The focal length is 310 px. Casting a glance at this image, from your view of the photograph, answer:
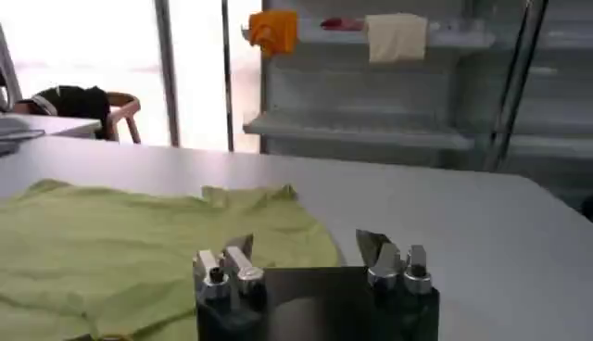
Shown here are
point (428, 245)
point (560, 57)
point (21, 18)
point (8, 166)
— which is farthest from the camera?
point (21, 18)

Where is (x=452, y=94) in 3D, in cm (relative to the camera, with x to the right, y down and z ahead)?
(70.9, -37.7, 141.6)

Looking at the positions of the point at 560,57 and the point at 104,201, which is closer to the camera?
the point at 104,201

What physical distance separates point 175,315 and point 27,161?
611 mm

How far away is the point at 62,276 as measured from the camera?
0.31 m

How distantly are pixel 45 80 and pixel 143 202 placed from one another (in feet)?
7.74

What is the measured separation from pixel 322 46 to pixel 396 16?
466 mm

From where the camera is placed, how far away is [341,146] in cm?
158.5

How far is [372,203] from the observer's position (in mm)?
508

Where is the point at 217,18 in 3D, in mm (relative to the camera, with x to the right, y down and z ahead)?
(-469, -896, 1727)

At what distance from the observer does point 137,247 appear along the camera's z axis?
0.37 m

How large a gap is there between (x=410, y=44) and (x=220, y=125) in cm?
127.2

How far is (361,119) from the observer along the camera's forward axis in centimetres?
139.8

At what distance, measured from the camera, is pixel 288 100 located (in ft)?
5.18

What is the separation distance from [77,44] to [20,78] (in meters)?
0.57

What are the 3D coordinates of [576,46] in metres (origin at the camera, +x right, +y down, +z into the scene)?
(0.958, -0.448, 1.053)

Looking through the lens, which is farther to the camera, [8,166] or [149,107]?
[149,107]

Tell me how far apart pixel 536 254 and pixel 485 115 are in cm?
97.2

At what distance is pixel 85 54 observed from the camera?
6.539 ft

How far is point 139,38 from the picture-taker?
6.192 ft

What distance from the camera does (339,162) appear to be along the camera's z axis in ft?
2.25

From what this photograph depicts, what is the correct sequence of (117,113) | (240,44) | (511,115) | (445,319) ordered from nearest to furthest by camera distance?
1. (445,319)
2. (511,115)
3. (117,113)
4. (240,44)
